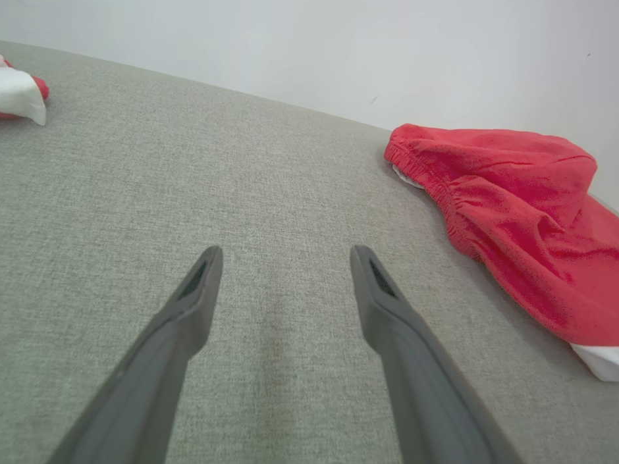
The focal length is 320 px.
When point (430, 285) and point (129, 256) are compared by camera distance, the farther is point (430, 285).
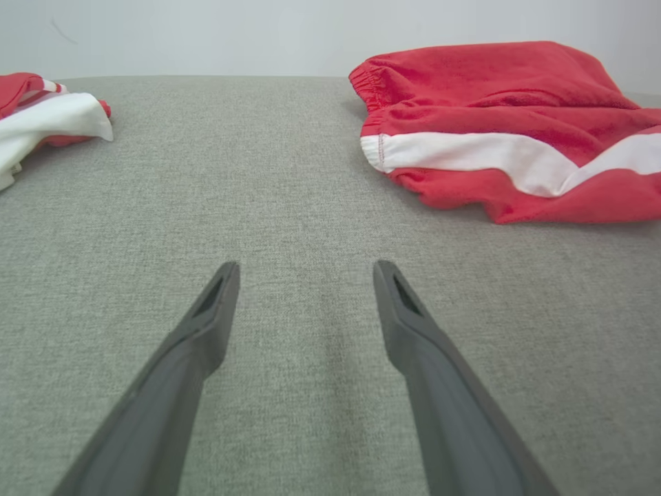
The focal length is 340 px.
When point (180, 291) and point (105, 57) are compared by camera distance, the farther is point (105, 57).
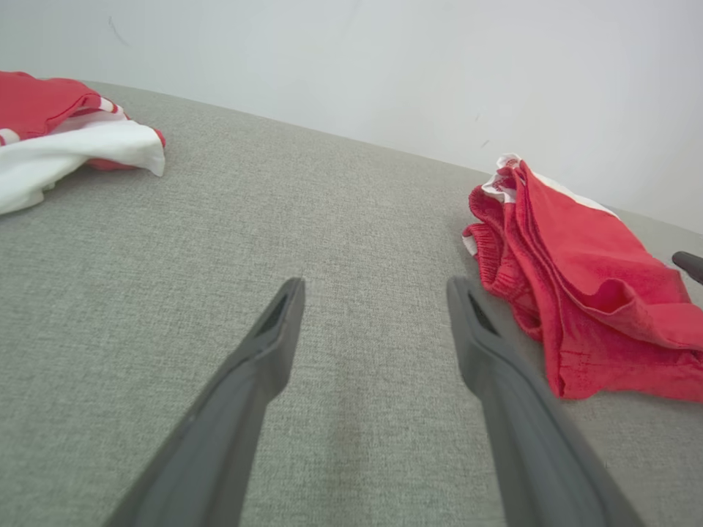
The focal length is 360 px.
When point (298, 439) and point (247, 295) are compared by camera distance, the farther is point (247, 295).
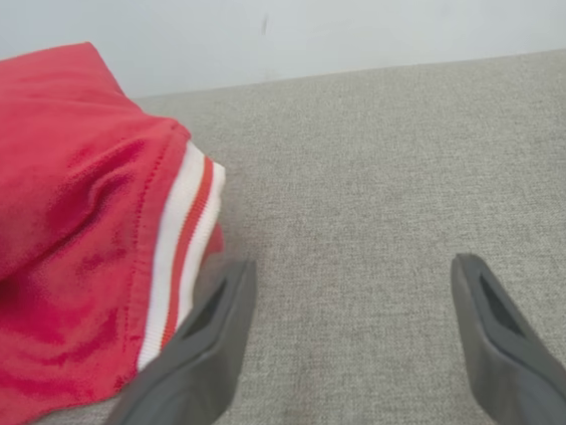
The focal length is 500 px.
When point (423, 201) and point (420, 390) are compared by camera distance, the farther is point (423, 201).
